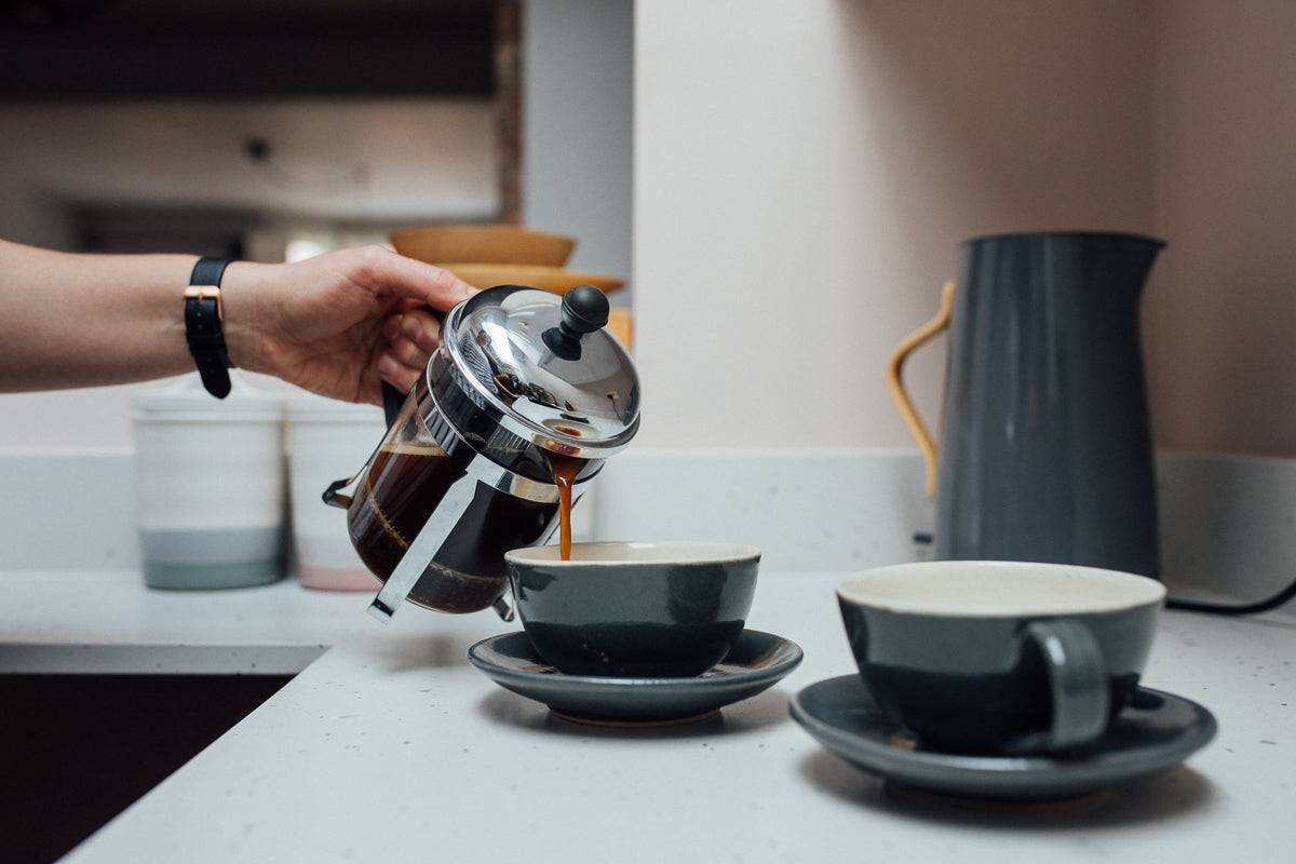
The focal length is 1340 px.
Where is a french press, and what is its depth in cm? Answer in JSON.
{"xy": [490, 446], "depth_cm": 64.6}
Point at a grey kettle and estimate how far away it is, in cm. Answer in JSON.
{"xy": [1043, 403], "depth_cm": 85.0}
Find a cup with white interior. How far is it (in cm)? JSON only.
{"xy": [1000, 649], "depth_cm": 46.8}
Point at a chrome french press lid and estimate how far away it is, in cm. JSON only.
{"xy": [537, 374], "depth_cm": 63.5}
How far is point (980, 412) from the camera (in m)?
0.874
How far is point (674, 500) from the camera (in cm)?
104.3
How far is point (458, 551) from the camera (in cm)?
66.8
